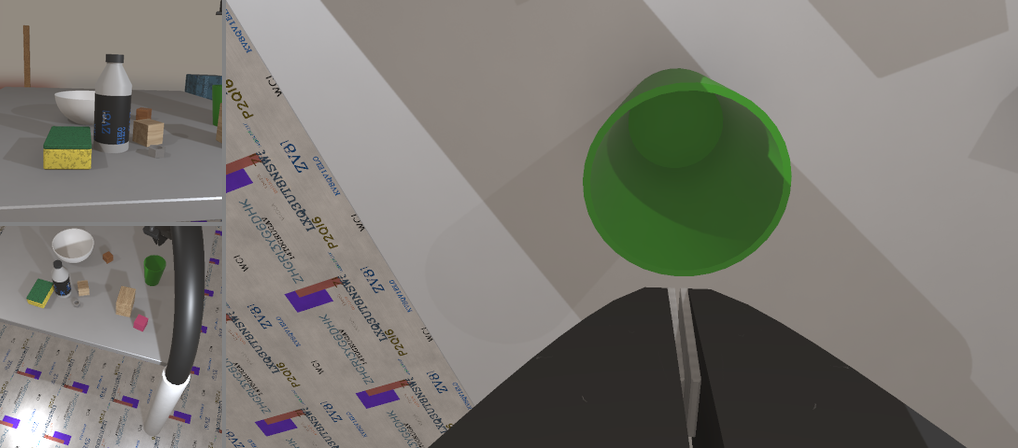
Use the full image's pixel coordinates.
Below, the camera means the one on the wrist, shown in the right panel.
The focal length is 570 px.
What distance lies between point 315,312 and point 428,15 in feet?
3.655

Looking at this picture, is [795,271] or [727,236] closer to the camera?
[727,236]

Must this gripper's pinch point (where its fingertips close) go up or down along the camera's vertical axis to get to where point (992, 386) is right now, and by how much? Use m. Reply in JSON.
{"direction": "down", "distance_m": 0.091}

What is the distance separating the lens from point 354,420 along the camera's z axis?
1344 mm

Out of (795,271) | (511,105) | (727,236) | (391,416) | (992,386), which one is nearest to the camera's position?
(727,236)

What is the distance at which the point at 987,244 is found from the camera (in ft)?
1.111

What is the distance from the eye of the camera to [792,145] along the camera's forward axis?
12.50 inches

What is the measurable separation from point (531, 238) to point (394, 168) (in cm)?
9.0

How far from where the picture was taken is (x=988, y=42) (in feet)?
0.953

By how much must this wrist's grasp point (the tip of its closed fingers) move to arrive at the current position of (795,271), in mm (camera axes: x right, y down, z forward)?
(97, 11, 235)

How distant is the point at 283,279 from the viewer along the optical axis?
118.3cm

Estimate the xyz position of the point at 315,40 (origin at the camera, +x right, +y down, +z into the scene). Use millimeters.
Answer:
(-164, -98, 303)

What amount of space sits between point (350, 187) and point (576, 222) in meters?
0.136

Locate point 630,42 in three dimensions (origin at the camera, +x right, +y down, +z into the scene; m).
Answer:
(0.005, -0.095, 0.298)

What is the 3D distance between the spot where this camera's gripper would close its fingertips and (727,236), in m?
0.140

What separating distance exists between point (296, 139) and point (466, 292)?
86.8 cm

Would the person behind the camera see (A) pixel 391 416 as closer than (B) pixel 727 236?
No

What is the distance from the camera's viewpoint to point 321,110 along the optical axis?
1.051 ft

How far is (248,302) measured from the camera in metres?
1.211

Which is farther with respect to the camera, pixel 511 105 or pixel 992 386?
pixel 992 386

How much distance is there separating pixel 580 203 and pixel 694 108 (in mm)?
87

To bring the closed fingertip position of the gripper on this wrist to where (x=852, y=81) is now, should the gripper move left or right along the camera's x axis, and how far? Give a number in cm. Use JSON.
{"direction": "right", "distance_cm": 11.1}

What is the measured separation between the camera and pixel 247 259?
1.164 metres

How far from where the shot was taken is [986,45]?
0.291 m

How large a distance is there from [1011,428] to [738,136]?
308mm

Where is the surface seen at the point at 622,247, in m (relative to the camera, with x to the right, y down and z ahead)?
(0.000, 0.010, 0.240)

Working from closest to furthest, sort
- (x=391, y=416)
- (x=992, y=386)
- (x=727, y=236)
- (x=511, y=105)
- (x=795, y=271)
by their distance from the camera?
(x=727, y=236)
(x=511, y=105)
(x=795, y=271)
(x=992, y=386)
(x=391, y=416)
